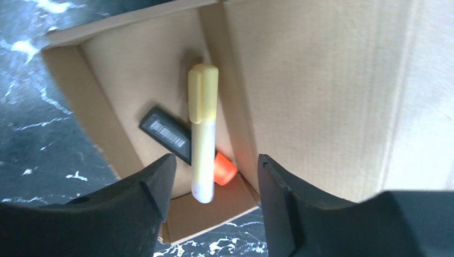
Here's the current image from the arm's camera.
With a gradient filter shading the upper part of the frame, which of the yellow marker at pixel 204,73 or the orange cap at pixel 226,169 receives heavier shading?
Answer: the yellow marker
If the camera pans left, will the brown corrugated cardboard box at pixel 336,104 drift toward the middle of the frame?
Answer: no
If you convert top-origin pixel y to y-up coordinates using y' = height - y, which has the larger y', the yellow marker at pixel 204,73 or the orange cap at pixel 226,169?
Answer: the yellow marker
